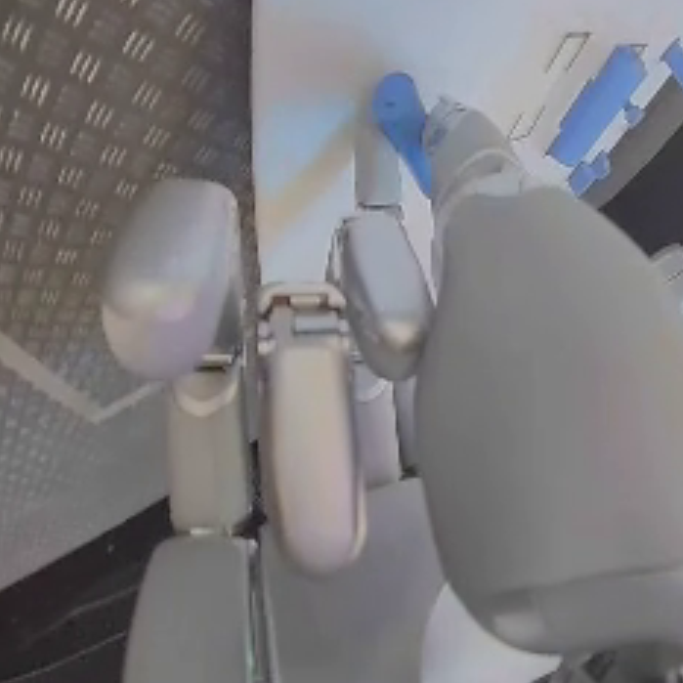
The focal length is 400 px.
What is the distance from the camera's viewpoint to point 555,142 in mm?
169

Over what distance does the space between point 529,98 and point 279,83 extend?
0.356 ft

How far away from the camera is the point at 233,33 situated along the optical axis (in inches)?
3.35

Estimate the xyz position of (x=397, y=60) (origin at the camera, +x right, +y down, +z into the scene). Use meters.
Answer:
(0.014, -0.067, 0.105)

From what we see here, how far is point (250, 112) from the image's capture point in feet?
0.355

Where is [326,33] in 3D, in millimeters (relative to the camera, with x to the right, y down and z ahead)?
(-7, -60, 88)

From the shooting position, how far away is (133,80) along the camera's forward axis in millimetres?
82

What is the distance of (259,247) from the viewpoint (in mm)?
153

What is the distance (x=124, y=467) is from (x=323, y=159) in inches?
10.37

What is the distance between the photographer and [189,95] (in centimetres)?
9.4

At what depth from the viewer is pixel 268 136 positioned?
10.8 centimetres

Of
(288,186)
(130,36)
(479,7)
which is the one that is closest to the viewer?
(130,36)

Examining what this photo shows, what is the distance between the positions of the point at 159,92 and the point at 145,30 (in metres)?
0.015

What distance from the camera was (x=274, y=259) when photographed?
0.163 metres

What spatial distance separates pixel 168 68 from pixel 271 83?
2.6 centimetres

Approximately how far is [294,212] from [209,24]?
6.8 centimetres

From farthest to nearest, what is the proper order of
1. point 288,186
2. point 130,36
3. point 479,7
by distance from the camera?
point 288,186, point 479,7, point 130,36

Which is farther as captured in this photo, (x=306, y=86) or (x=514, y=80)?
(x=514, y=80)

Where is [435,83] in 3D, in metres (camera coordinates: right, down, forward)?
(0.029, -0.070, 0.120)

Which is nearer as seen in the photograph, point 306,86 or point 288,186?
point 306,86

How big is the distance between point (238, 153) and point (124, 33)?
50mm

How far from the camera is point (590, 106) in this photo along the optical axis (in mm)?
142

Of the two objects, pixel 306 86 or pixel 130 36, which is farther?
pixel 306 86
